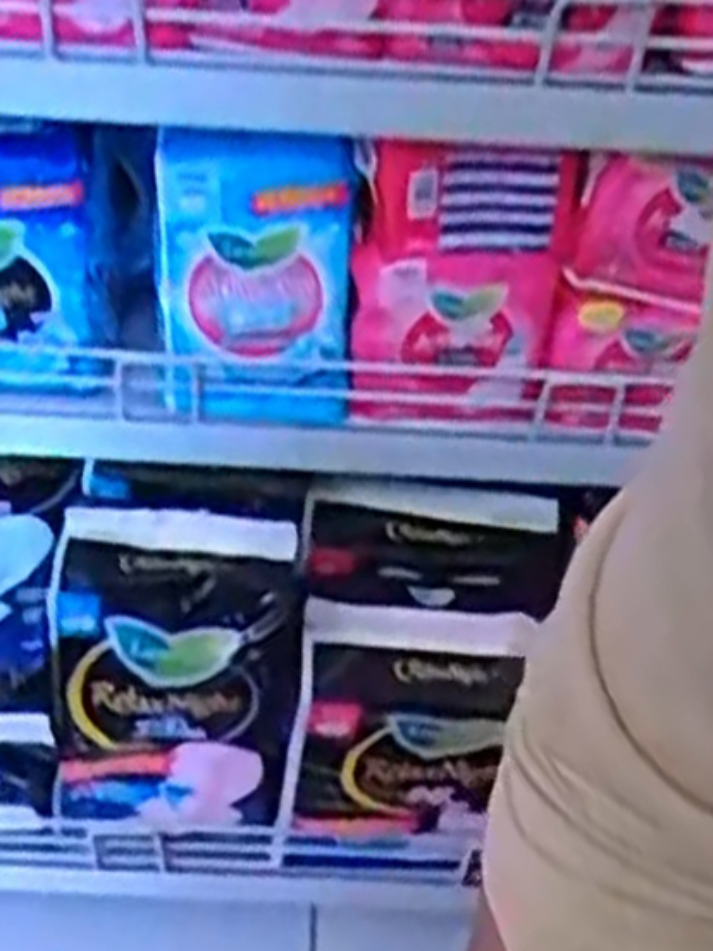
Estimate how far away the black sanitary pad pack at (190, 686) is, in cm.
72.9
